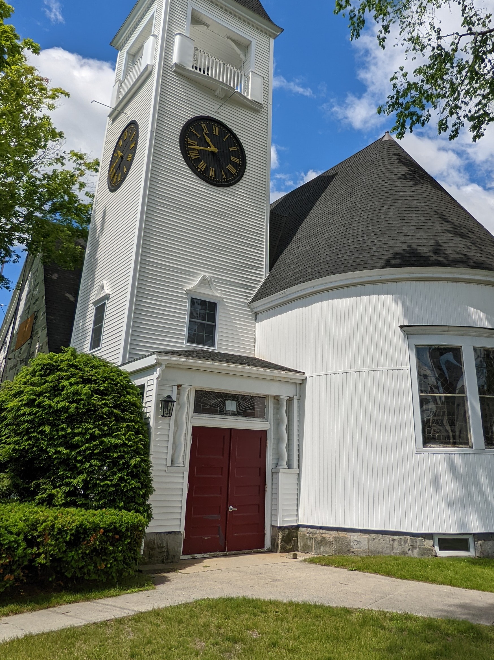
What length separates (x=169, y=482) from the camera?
1078 cm

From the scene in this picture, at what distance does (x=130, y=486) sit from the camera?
30.3 ft

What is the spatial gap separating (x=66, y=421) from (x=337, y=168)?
45.5ft

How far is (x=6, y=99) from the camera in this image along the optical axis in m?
19.9

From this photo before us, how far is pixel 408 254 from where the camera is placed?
12361 mm

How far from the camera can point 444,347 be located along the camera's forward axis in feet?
38.1

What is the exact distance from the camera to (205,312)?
582 inches

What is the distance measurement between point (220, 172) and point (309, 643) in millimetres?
13856

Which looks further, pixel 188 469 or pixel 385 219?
pixel 385 219

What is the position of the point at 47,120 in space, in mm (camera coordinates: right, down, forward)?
(-8144, -8596, 21237)

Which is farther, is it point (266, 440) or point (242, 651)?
point (266, 440)

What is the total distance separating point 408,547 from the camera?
10500 mm

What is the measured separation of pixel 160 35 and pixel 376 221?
923 cm

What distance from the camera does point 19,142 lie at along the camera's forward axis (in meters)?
20.0

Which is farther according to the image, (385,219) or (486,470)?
(385,219)

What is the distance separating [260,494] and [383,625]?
21.3 feet

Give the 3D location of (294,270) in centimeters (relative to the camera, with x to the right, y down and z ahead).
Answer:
(140, -174, 1469)

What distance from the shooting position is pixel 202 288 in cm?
1477

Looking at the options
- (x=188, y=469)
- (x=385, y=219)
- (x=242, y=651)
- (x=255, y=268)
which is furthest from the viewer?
(x=255, y=268)

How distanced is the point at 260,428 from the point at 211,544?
2986mm

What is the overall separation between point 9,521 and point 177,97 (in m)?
13.3

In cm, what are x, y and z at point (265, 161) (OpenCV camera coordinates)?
(66, -580, 1747)

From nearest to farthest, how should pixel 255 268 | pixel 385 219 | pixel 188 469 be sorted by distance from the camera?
1. pixel 188 469
2. pixel 385 219
3. pixel 255 268
